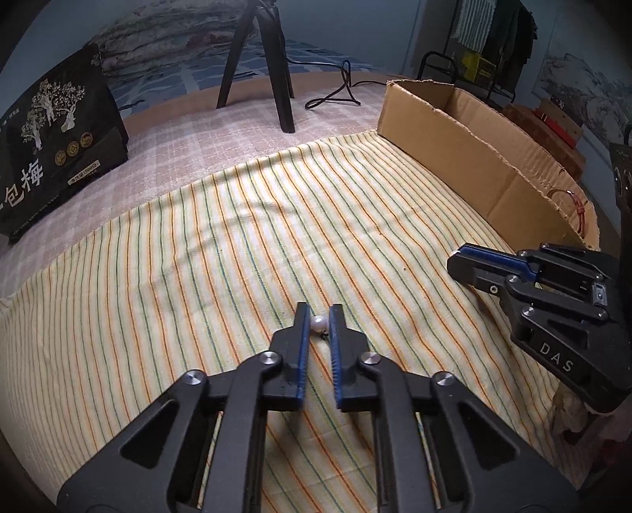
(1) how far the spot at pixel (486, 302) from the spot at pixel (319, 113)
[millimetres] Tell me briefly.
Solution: That's roughly 272 mm.
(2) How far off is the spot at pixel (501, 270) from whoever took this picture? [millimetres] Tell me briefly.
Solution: I'd say 112 mm.
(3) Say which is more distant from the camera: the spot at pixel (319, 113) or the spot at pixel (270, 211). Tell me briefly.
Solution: The spot at pixel (319, 113) is further.
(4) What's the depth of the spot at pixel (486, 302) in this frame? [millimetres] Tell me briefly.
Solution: I'd say 134 mm.
